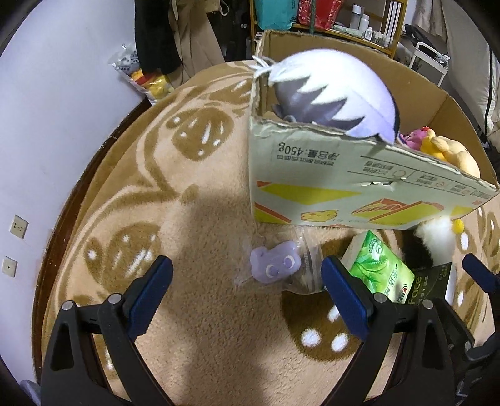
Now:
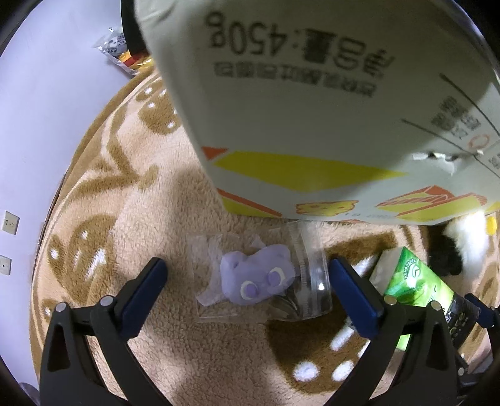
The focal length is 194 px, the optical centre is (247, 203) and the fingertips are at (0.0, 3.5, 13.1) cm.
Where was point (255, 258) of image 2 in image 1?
[274, 250]
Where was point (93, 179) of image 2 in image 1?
[134, 192]
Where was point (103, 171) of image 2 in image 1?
[144, 187]
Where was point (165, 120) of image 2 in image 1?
[195, 148]
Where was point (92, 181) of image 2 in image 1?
[134, 194]
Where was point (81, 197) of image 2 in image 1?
[123, 207]
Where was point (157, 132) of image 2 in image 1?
[189, 157]
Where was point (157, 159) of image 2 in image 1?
[195, 180]
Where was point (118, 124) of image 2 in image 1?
[151, 147]
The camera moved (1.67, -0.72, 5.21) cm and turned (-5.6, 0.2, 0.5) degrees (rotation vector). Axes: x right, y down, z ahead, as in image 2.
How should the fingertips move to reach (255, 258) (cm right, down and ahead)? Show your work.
Same point in image 1: (274, 250)
Lens distortion: small
Corrected for the turn = (274, 250) rotated by (5.6, -0.2, -0.5) degrees = (273, 230)
Disparity in y = 230 - 258 = -28 px
Pixels from centre = 230 - 203 = 27 px
Depth = (focal length * move down - pixels from centre * move ahead) / disparity = (194 * (-0.72) - 27 * 5.21) / (-28) = (-139.68 - 140.67) / (-28) = -280.35 / (-28) = 10.0 cm
Right of the camera = (x - centre x) * depth / focal length = (255 - 247) * 10.0 / 194 = 0.4 cm
Down from the camera = (y - centre y) * depth / focal length = (258 - 203) * 10.0 / 194 = 2.8 cm
Offset = (right, down, depth) - fingertips = (0.4, 2.8, 10.0) - (0.0, 3.5, 13.1) = (0.4, -0.7, -3.1) cm
If I closed now, would that point be between the fingertips? maybe
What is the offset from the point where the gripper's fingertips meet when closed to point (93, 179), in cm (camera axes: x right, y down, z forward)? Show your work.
Same point in image 1: (134, 192)
Lens distortion: too large to triangulate
Estimated depth: about 14.2 cm
Right of the camera: about -14.9 cm
Down from the camera: about -2.4 cm
Offset = (right, down, depth) - fingertips = (-14.9, -2.4, 14.2) - (0.0, 3.5, 13.1) = (-14.9, -5.9, 1.1) cm
If I closed now, would that point be between the fingertips? no
